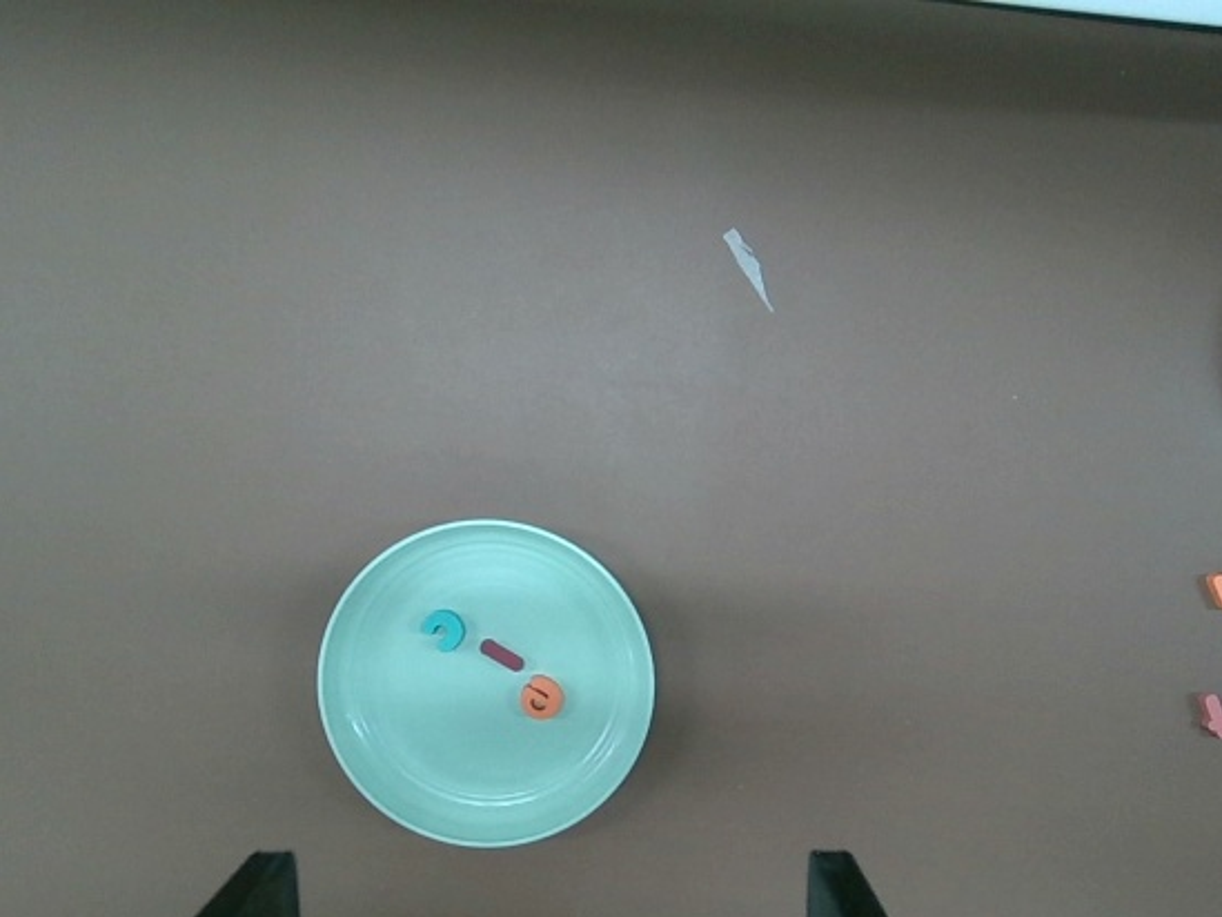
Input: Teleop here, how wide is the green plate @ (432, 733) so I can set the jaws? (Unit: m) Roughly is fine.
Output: around 0.20m
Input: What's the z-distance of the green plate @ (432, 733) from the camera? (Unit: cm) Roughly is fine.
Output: around 53cm
